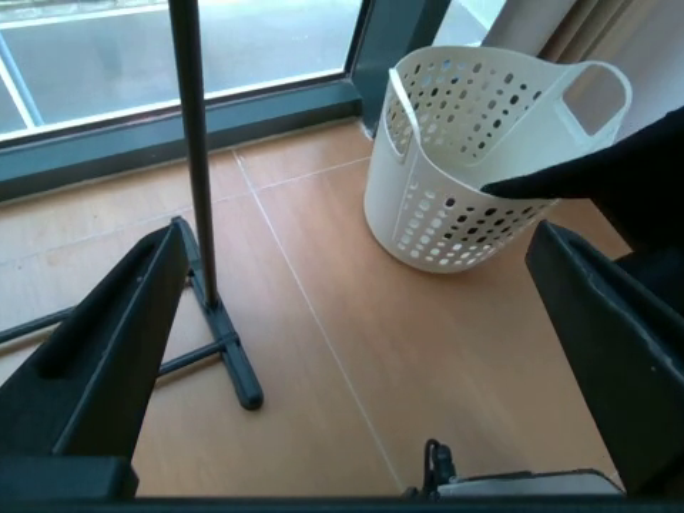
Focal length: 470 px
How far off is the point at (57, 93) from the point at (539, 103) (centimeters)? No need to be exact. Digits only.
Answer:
103
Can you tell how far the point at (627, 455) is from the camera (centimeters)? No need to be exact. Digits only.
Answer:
15
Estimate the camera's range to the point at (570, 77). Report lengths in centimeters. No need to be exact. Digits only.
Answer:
92
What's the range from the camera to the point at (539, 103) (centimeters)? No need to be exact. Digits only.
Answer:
96
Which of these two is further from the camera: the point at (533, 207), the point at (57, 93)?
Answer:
point at (57, 93)
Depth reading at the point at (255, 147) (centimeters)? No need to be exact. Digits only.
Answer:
116
